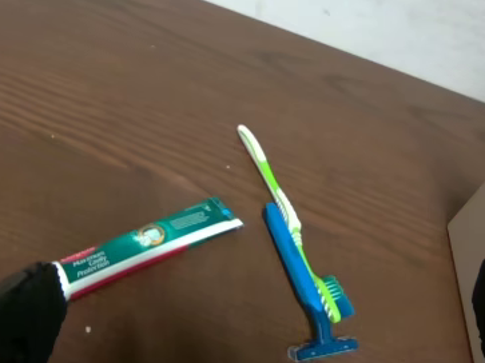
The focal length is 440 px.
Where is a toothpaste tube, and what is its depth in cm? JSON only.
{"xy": [102, 263], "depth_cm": 23.5}
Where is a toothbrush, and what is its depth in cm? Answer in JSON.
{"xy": [333, 299], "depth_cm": 27.2}
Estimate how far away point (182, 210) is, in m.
0.29
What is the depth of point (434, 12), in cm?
56.1
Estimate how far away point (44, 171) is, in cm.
29.5
